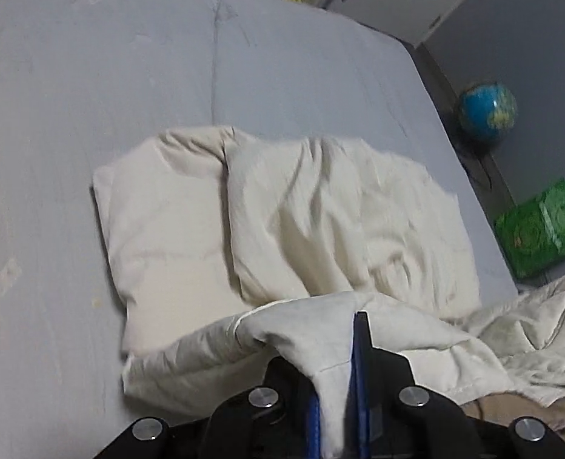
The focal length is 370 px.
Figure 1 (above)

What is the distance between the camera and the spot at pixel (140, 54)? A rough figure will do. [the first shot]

About 55 centimeters.

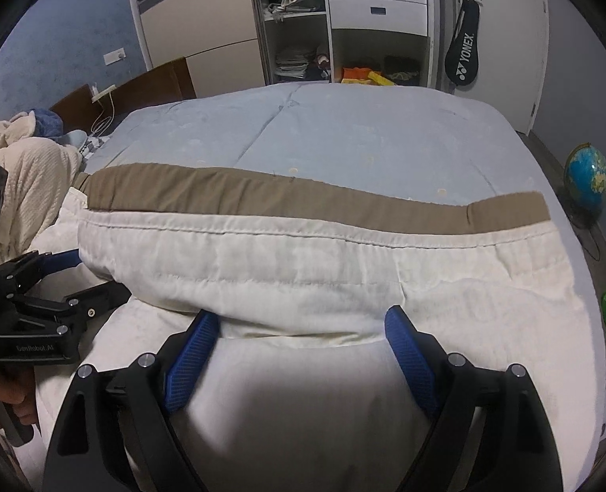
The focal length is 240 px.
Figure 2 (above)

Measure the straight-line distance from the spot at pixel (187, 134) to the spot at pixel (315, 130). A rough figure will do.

About 33 centimeters.

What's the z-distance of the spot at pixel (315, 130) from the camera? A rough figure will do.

About 43 centimeters.

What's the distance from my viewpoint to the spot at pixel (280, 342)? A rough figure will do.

About 11 centimeters.

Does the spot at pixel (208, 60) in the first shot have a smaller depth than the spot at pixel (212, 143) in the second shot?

No.

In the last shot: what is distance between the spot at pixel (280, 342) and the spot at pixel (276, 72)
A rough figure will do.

About 162 centimeters.

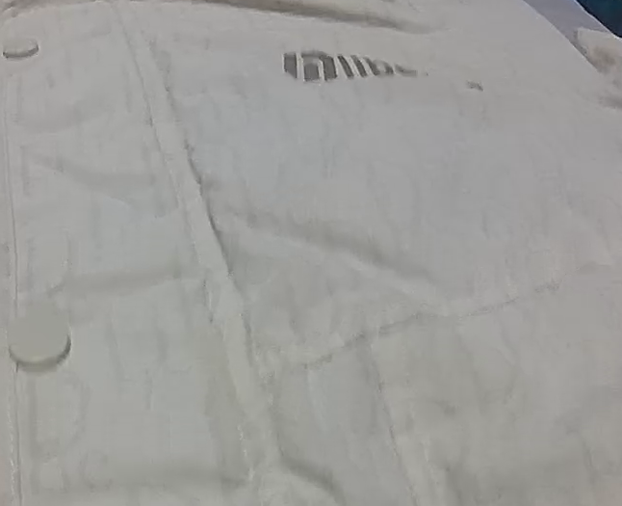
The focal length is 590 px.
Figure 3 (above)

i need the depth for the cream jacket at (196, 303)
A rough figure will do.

About 14 centimeters.

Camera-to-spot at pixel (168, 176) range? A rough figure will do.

About 17 centimeters.

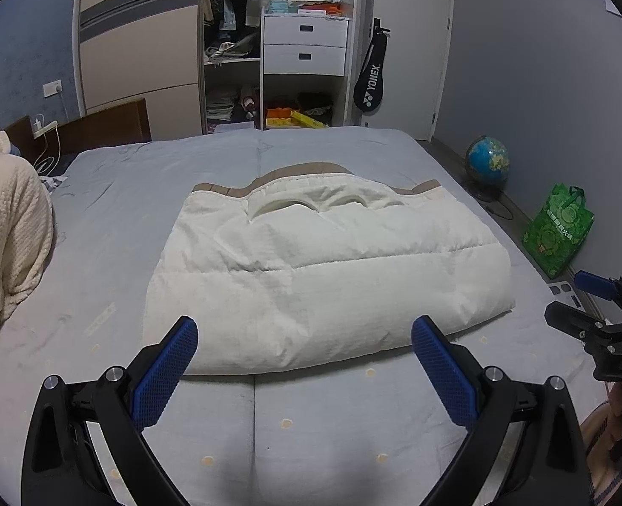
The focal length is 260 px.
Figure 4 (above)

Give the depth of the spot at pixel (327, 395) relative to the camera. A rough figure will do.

About 28 centimeters.

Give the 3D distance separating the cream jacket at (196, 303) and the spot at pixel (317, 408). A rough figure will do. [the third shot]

About 4 centimeters.

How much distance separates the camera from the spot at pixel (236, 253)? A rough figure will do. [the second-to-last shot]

About 15 centimeters.

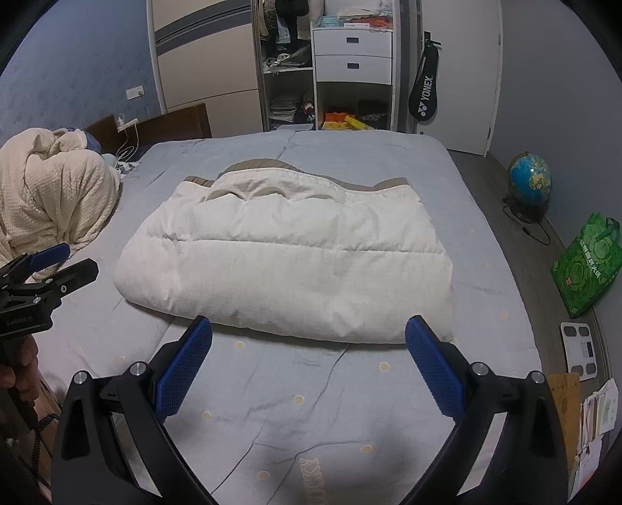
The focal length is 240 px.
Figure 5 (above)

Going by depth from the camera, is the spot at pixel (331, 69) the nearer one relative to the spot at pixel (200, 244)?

No.

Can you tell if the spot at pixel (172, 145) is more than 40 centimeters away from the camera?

Yes.

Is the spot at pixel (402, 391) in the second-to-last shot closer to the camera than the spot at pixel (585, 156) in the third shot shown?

No.

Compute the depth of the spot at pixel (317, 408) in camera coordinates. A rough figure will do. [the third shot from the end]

About 12 centimeters.

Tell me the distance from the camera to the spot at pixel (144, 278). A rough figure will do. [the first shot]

About 33 centimeters.

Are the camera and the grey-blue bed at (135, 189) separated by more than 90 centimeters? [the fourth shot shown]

No.

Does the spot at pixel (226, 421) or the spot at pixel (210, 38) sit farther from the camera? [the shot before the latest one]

The spot at pixel (210, 38).

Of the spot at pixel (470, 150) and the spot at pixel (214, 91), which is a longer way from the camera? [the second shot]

The spot at pixel (214, 91).

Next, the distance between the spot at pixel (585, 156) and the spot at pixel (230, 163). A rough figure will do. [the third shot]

About 15 centimeters.

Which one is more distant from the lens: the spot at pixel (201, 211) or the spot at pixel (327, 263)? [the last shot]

The spot at pixel (201, 211).

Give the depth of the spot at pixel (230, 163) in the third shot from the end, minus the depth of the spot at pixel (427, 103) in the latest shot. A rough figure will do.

-128 centimeters.

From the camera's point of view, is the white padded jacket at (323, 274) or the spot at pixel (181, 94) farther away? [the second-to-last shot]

The spot at pixel (181, 94).

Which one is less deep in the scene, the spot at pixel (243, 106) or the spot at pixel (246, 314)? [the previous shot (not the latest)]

The spot at pixel (246, 314).

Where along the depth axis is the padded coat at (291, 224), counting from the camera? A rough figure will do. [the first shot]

About 36 centimeters.

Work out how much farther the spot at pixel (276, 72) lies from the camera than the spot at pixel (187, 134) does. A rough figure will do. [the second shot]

About 73 centimeters.

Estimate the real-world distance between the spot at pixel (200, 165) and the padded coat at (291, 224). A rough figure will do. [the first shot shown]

About 16 centimeters.

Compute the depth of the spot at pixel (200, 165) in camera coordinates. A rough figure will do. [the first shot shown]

About 45 centimeters.

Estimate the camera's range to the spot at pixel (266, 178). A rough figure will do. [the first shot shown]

About 39 centimeters.

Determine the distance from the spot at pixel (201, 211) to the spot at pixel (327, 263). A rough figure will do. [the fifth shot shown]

About 21 centimeters.

